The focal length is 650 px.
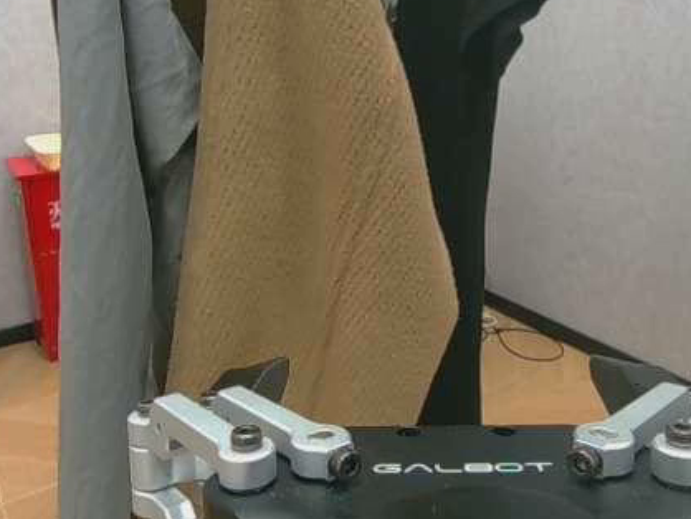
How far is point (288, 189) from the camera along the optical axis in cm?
34.0

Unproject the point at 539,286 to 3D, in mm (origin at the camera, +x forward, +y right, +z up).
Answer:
(2142, 652, -92)

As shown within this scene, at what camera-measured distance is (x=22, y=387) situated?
190.1 centimetres

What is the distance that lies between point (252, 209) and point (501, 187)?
76.77 inches

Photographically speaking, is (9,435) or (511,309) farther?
(511,309)

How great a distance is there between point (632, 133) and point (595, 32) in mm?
311

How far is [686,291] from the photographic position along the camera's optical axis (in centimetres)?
169.5

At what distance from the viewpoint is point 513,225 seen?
218.7 centimetres

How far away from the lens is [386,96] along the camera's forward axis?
0.313 m

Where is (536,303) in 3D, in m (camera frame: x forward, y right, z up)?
(2.172, 0.649, -0.149)

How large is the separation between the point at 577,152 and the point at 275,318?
174.3cm

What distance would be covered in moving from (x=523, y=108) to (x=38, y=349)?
1689mm

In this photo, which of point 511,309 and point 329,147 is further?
point 511,309

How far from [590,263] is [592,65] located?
59.4 cm

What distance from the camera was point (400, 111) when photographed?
0.316 m

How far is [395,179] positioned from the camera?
0.323 meters

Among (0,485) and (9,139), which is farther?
(9,139)

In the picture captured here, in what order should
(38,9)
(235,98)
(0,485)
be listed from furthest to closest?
(38,9) → (0,485) → (235,98)

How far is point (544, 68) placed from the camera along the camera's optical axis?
76.49 inches

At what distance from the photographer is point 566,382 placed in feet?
6.197

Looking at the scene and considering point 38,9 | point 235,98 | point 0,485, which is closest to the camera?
point 235,98

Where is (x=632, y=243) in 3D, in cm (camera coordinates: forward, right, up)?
(180.6, 82.6, 4.4)

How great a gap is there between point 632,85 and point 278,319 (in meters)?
1.656
